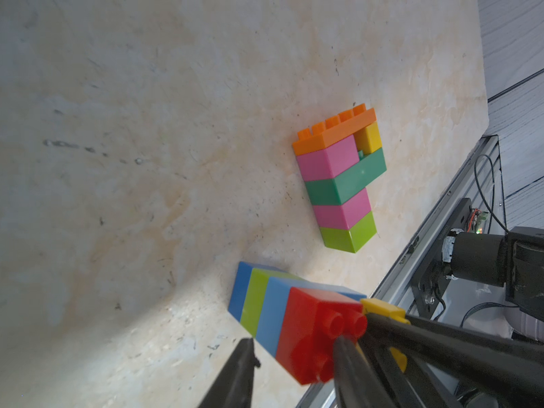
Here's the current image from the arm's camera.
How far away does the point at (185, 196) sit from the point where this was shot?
Approximately 13 centimetres.

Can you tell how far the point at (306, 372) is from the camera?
It's roughly 8 centimetres from the lens.

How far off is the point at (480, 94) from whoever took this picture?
The point at (480, 94) sits about 38 centimetres away.

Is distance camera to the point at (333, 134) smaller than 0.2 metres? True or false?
True

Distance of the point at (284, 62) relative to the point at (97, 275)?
Just about 16 centimetres.

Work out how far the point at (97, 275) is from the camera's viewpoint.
11 centimetres or so.

